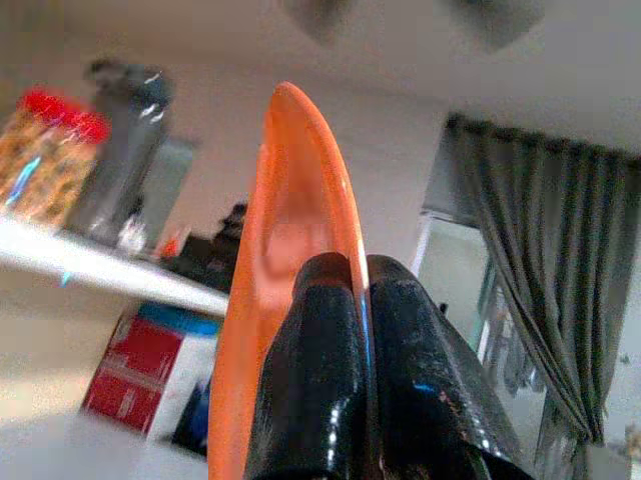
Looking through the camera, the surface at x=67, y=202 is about 503 millimeters away.
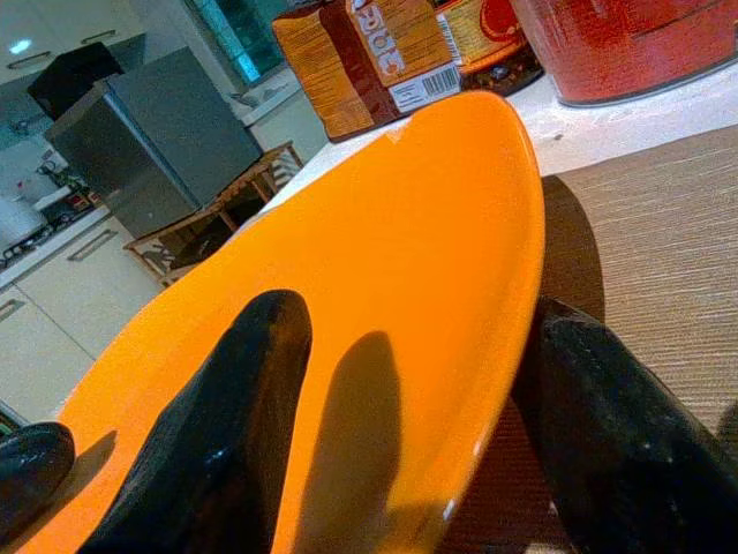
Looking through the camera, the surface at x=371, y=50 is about 392 millimeters away.
